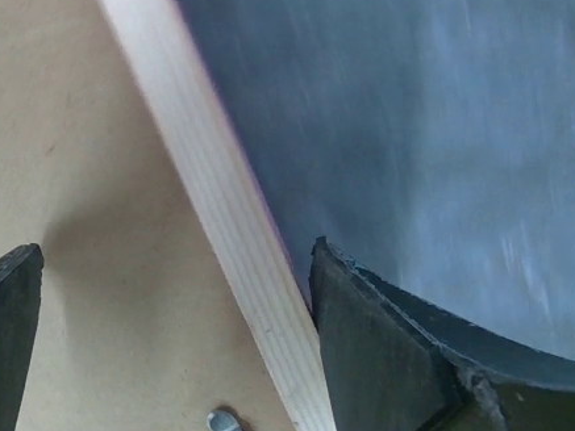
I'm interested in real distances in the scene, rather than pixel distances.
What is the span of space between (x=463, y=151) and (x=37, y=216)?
119mm

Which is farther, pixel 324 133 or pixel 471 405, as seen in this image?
pixel 324 133

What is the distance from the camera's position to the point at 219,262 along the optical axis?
161 mm

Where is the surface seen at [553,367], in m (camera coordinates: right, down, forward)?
(0.032, 0.019, 0.078)

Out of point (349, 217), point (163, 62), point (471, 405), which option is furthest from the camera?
point (349, 217)

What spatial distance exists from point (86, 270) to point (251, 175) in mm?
56

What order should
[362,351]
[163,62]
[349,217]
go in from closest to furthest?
[362,351] < [163,62] < [349,217]

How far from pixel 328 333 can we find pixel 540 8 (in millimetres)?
98

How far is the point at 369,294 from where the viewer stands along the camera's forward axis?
10.9 cm

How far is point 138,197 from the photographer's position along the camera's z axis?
156 millimetres

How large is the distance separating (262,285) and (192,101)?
5.3 centimetres

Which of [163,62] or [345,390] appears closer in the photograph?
[345,390]

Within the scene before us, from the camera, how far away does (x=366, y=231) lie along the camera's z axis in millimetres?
165

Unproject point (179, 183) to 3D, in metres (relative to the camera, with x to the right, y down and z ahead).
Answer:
(-0.030, -0.009, 0.155)

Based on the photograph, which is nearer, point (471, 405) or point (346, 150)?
point (471, 405)

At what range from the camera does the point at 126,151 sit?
0.500ft

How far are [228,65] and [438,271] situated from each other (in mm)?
82

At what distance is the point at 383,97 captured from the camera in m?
0.157

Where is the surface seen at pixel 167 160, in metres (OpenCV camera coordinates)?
(-0.033, -0.015, 0.154)

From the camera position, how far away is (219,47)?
150 millimetres

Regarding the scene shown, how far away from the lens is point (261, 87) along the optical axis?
0.504 feet

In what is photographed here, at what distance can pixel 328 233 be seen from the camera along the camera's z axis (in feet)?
0.539

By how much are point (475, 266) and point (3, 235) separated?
0.134 meters
